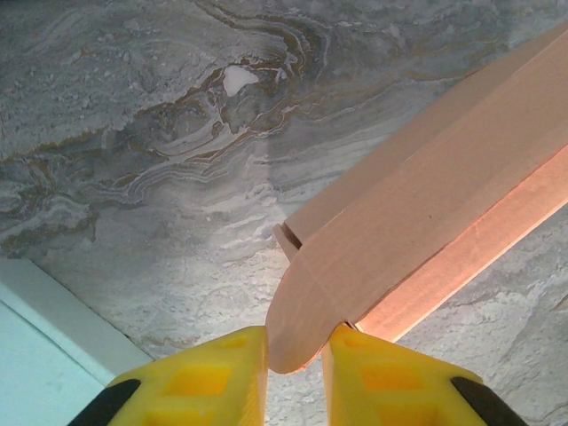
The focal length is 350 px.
Comparing the surface at 203,145 and the white arm link near 35,337, the smaller distance from the camera belongs to the white arm link near 35,337.
The surface at 145,188 appears at a camera distance of 0.217 meters.
The surface at 318,393 is at a depth of 0.214 meters.
From where the picture was taken, the surface at 87,241 is about 0.216 meters away.
The camera sees the surface at 535,388 at a depth of 0.216 meters.
The surface at 89,82 sits 0.218 meters from the camera.
